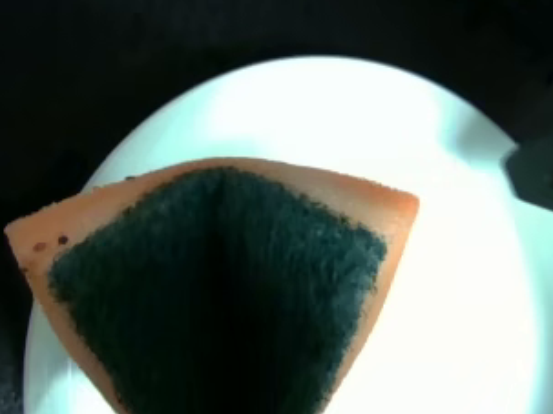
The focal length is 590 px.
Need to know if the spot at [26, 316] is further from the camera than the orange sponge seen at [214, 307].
Yes
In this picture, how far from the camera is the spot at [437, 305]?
0.211 m
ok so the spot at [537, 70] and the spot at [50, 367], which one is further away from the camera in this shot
The spot at [537, 70]
